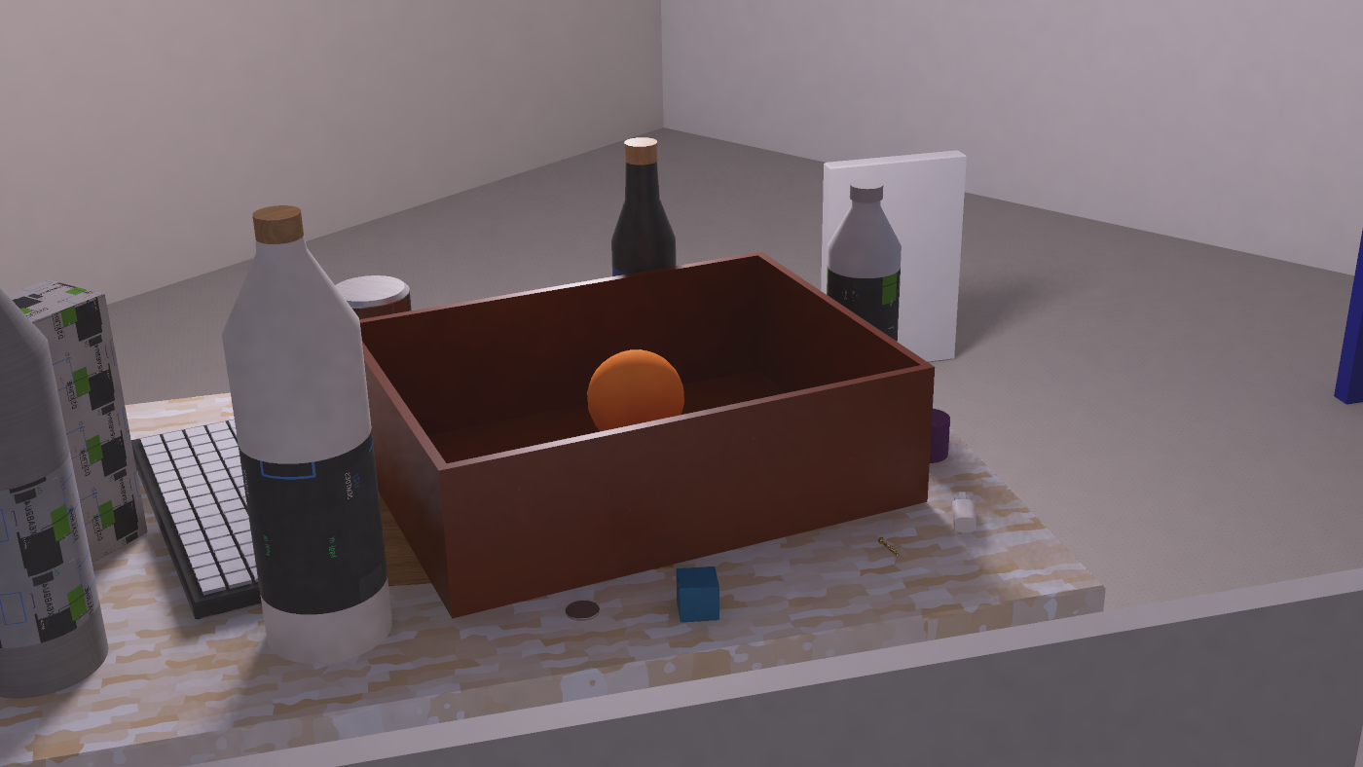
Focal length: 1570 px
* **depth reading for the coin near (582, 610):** 4 feet
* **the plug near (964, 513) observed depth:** 4 feet
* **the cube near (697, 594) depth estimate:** 4 feet
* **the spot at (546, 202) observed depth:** 16 feet
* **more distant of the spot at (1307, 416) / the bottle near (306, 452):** the spot at (1307, 416)
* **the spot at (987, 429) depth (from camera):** 11 feet
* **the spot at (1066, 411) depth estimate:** 11 feet
